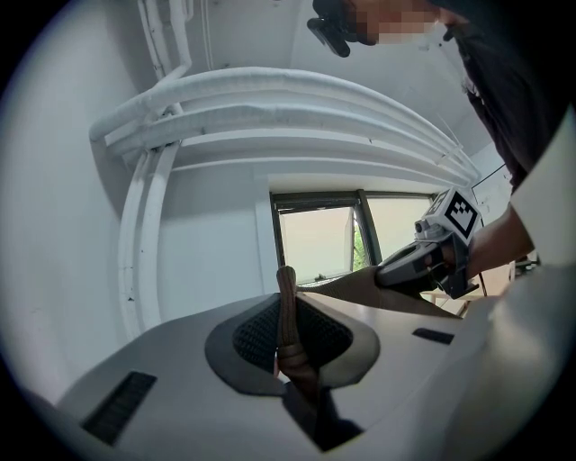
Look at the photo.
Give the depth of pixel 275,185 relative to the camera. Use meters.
Approx. 1.008 meters.
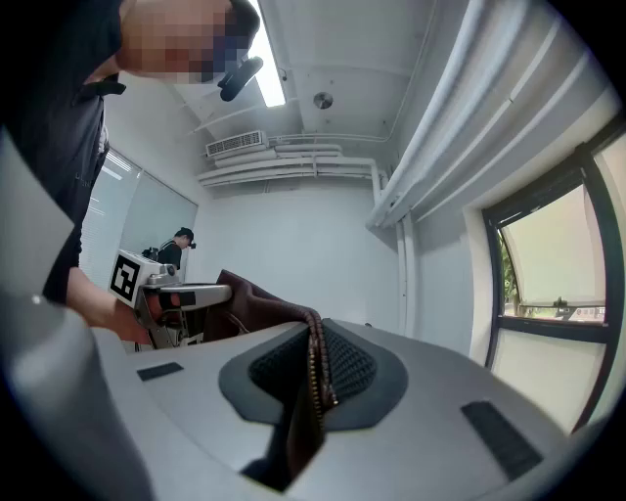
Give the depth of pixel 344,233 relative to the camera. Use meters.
Approx. 2.068 meters.
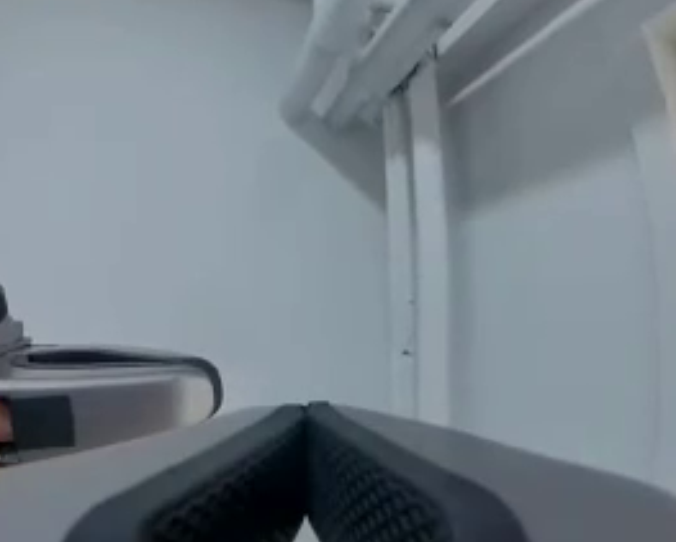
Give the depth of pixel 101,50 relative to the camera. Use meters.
Approx. 1.265 meters.
